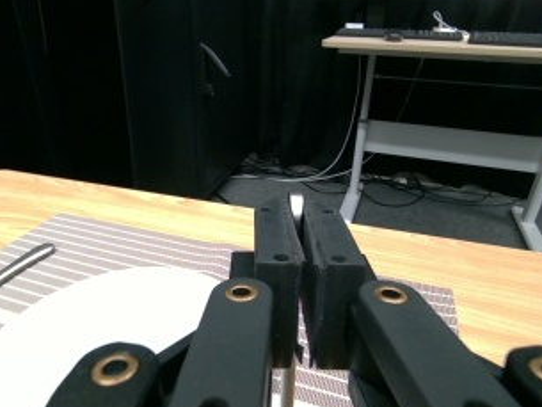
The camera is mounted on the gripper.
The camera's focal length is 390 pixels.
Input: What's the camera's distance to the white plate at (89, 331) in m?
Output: roughly 0.29 m
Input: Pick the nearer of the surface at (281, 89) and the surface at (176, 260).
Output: the surface at (176, 260)
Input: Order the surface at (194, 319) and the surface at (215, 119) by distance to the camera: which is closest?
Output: the surface at (194, 319)
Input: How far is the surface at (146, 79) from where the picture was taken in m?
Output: roughly 1.39 m
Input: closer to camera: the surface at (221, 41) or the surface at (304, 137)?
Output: the surface at (221, 41)
